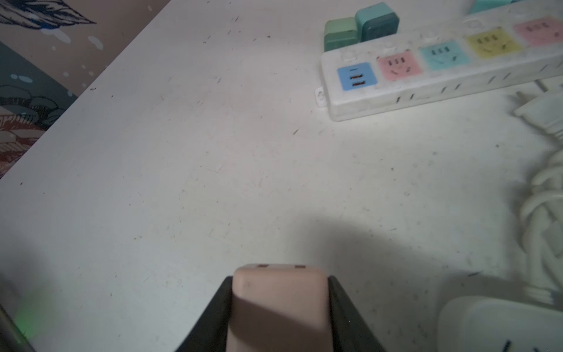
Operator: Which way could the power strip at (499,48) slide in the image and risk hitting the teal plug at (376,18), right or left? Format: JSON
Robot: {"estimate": "left"}
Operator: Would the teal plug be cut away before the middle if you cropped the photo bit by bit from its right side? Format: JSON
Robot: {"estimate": "yes"}
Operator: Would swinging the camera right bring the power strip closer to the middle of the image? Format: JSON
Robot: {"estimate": "yes"}
